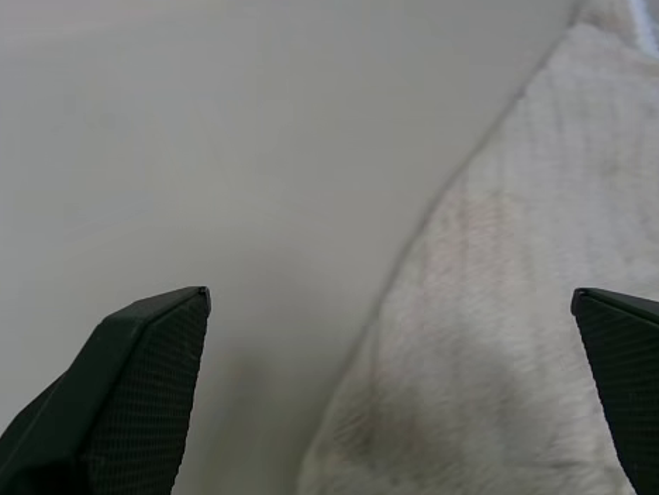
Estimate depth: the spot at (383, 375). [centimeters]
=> 15.0 cm.
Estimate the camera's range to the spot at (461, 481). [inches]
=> 5.0 in.
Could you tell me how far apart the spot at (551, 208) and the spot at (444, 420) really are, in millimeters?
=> 100 mm.
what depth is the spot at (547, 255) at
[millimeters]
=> 183 mm.
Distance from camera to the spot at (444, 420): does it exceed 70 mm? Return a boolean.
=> True
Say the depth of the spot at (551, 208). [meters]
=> 0.201 m.
